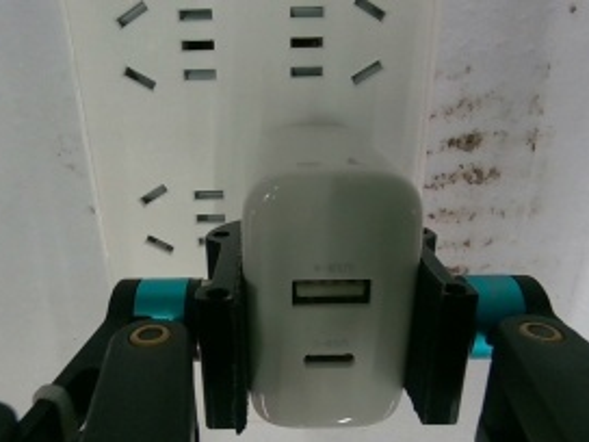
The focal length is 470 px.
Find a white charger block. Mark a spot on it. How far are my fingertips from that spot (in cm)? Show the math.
Where the fingertips would meet: at (307, 286), depth ~ 11.2 cm
White charger block: at (332, 245), depth ~ 8.5 cm
Ahead = object depth - fingertip depth = 8.5 - 11.2 = -2.7 cm
Right of the fingertips ~ 0.2 cm
Down from the fingertips ~ -0.9 cm
Straight-line distance = sqrt(ahead**2 + right**2 + down**2) = sqrt((-2.7)**2 + 0.2**2 + (-0.9)**2) = 2.9 cm
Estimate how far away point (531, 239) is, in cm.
15.9
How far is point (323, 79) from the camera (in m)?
0.111
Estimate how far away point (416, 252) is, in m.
0.088
